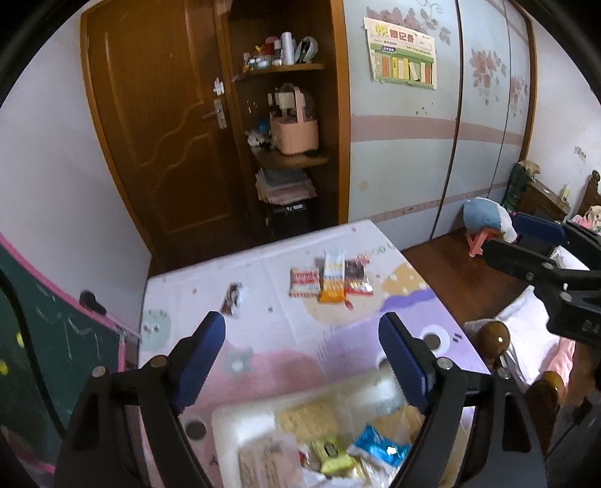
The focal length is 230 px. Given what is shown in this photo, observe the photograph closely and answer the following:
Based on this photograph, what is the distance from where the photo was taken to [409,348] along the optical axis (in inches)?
3.16

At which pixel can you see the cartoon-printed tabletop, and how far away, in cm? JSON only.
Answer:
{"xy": [286, 338], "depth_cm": 40.7}

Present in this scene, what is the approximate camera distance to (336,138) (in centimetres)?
82.2

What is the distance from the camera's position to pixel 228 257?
1.900ft

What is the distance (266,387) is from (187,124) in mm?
1378

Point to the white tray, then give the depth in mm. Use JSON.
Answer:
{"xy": [225, 420], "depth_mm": 251}

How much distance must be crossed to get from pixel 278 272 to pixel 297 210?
0.77m

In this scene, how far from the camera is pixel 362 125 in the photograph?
810 millimetres

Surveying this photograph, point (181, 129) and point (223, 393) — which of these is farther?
point (181, 129)

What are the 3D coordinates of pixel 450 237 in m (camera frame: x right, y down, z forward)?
(1.178, -0.129, 1.521)

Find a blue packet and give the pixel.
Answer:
[379,447]

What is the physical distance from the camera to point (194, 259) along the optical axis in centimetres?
157.6

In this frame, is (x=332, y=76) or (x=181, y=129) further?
(x=181, y=129)

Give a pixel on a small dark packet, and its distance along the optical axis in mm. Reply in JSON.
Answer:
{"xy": [233, 297], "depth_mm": 485}

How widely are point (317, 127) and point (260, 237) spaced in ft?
3.17

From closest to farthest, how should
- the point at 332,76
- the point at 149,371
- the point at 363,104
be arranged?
the point at 149,371
the point at 332,76
the point at 363,104

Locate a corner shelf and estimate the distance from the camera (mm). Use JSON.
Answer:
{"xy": [293, 158], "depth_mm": 952}

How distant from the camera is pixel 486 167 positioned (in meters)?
1.21

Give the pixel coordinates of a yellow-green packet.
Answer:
(331, 454)

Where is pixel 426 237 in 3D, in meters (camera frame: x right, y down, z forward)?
(0.909, -0.123, 1.463)

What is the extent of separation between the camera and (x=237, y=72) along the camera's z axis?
968mm

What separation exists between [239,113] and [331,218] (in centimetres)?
82.1

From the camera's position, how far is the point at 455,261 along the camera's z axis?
1.35 metres
